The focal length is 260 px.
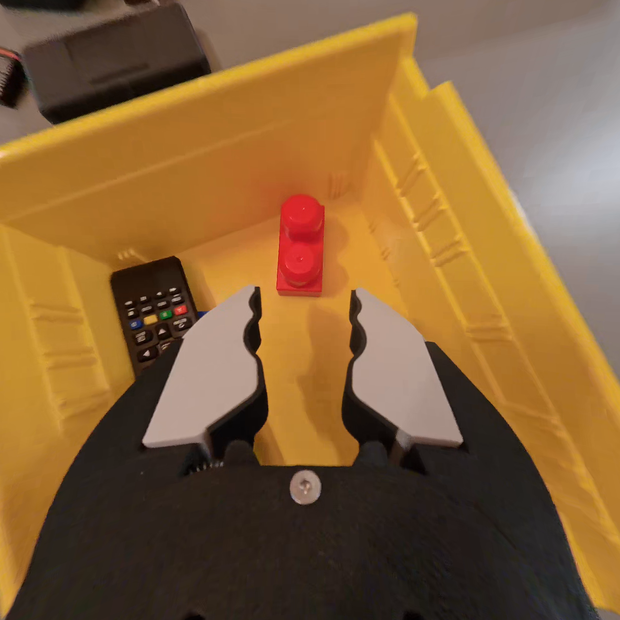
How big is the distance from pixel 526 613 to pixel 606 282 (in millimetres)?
275

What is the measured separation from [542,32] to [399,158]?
0.247 m

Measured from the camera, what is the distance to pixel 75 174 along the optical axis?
11.5 cm

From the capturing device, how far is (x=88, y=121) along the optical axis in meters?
0.102

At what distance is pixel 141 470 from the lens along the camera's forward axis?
0.056m

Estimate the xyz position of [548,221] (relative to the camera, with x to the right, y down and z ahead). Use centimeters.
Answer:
(19.5, -7.2, 21.3)

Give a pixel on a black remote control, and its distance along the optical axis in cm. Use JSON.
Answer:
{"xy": [152, 308], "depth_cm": 16.7}

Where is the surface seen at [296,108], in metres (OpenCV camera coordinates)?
(-0.007, -0.099, 0.127)

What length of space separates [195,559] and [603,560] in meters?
0.188

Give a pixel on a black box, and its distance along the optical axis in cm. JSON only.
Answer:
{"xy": [114, 63], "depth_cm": 19.5}

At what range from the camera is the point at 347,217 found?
8.12 inches

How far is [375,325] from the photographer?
0.326ft

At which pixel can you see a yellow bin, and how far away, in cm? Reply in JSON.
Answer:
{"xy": [208, 147], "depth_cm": 12.9}

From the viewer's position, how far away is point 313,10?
0.232m

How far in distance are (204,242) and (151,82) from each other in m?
0.130

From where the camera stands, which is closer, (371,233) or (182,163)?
(182,163)

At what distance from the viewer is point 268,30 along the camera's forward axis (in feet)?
0.749

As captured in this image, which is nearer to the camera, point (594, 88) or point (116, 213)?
point (116, 213)

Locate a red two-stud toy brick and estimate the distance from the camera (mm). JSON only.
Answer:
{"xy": [300, 248], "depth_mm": 161}

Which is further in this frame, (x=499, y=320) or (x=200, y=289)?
(x=200, y=289)

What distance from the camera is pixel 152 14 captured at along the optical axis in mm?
202
